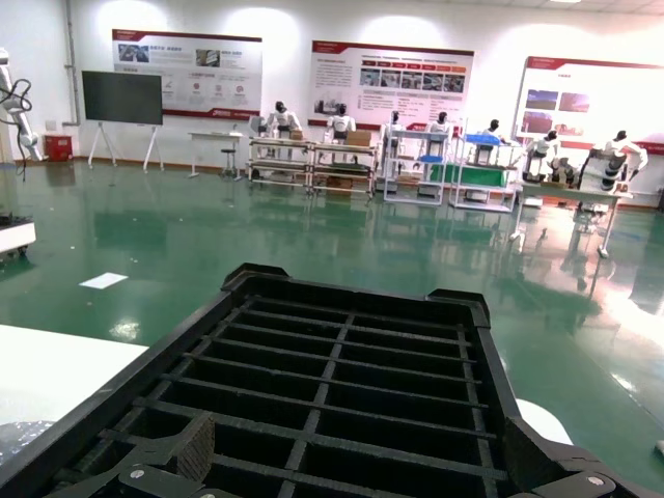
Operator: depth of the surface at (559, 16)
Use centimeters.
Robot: 592.2 cm.
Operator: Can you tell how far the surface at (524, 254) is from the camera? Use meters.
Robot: Close to 4.194 m.
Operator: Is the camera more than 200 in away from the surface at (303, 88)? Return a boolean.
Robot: True
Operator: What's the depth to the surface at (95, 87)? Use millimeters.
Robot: Approximately 6627 mm.
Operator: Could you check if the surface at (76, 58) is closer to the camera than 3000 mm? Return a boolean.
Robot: False
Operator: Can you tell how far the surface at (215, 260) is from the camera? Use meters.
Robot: I'd estimate 3.271 m.
